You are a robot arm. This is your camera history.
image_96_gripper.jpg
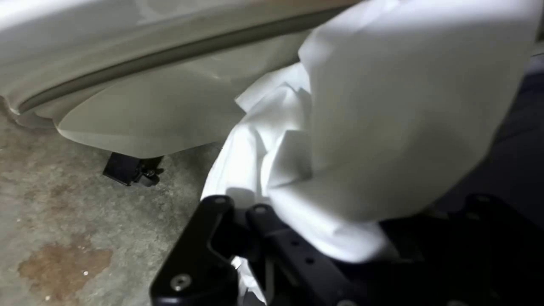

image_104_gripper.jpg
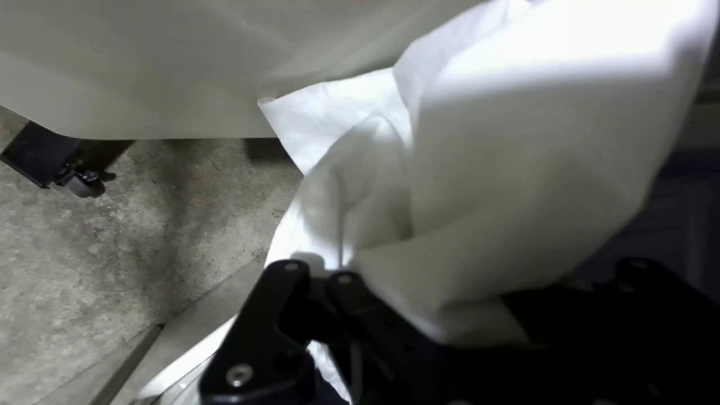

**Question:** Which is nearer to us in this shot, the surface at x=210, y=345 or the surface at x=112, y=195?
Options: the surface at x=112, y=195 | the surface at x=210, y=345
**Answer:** the surface at x=210, y=345

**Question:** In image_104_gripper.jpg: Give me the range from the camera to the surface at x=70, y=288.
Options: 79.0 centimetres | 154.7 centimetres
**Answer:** 79.0 centimetres

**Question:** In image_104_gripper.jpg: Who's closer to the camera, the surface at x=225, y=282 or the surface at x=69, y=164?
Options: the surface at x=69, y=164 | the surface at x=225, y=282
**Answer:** the surface at x=69, y=164

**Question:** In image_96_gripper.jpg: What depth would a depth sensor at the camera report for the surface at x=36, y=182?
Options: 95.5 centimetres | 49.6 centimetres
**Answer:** 95.5 centimetres

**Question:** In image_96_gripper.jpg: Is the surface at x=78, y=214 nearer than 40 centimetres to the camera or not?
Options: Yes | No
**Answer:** No

